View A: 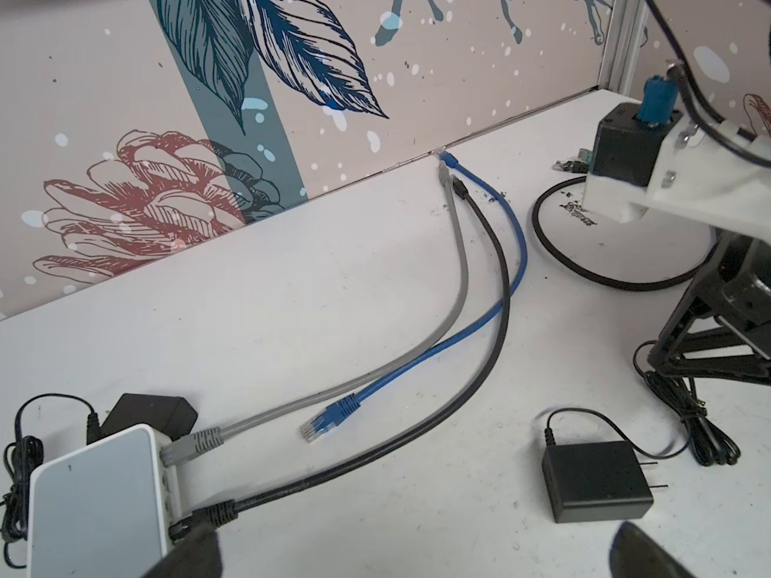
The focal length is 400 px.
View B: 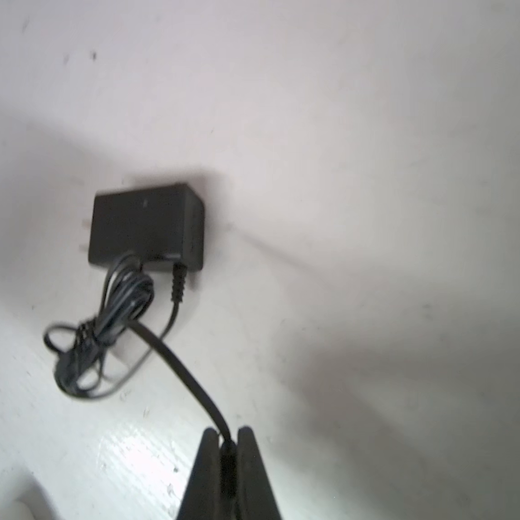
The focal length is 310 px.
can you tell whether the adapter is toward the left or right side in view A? Right
